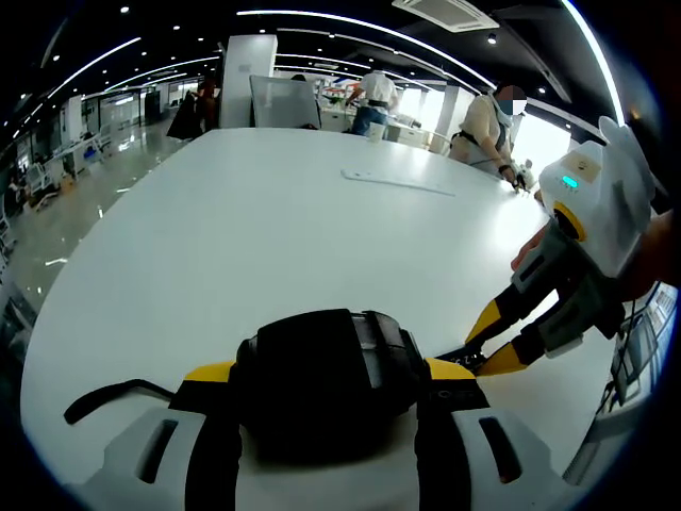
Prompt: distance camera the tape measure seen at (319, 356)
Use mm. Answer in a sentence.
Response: The range from the camera to the tape measure seen at (319, 356) is 71 millimetres.

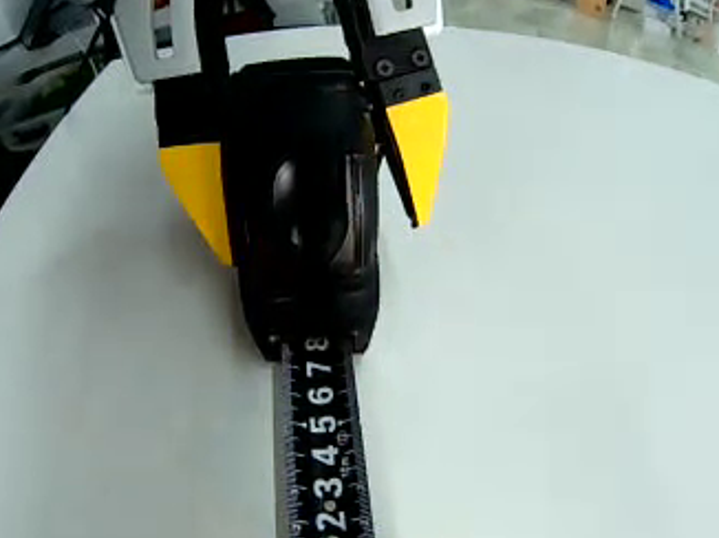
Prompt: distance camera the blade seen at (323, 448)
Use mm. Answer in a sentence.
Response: The range from the camera to the blade seen at (323, 448) is 123 millimetres.

